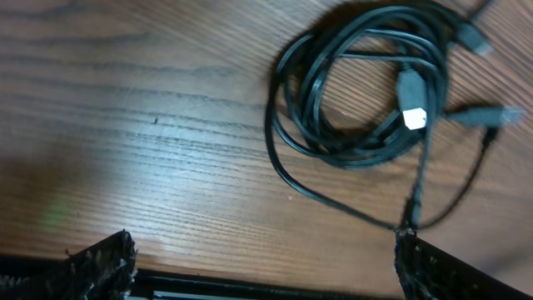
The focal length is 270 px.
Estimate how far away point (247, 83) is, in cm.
16.5
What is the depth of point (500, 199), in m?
0.280
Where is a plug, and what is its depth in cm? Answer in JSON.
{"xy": [411, 88], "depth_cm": 16.8}
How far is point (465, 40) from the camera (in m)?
0.166
